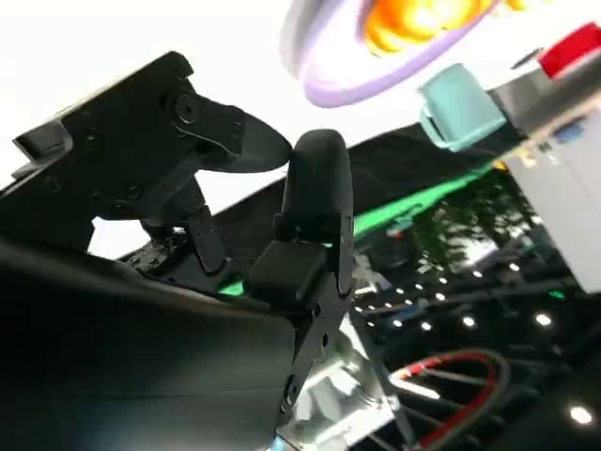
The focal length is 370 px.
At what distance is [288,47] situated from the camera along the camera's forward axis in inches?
10.70

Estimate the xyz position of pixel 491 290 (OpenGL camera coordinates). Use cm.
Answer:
(230.5, -74.7, -442.4)

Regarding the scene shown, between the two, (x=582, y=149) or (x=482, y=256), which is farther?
(x=482, y=256)

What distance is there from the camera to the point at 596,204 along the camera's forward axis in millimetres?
2269

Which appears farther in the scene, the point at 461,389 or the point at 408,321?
the point at 408,321

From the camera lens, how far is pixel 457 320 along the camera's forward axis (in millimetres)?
4601

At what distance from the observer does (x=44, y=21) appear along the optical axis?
16.7cm

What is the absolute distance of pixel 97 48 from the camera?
0.195 metres

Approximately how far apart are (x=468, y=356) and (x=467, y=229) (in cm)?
152.2

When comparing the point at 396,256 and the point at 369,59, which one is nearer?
the point at 369,59

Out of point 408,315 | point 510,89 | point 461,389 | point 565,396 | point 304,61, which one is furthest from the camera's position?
point 408,315

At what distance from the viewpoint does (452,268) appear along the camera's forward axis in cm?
441.4

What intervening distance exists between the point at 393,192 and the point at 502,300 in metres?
4.083

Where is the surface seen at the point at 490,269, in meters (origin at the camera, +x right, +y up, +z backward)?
(2.290, -0.484, -4.419)

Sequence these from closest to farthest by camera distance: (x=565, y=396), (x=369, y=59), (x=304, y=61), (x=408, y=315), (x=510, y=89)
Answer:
1. (x=304, y=61)
2. (x=369, y=59)
3. (x=510, y=89)
4. (x=565, y=396)
5. (x=408, y=315)

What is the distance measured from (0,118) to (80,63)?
6.0 centimetres

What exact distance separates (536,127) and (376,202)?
1.680m

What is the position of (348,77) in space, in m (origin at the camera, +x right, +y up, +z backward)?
(0.046, 0.146, -0.352)

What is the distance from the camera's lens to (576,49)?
0.632m

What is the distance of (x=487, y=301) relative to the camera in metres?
4.434

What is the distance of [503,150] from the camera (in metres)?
1.104

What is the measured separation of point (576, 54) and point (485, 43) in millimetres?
301

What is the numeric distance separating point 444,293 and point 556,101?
3.095 meters
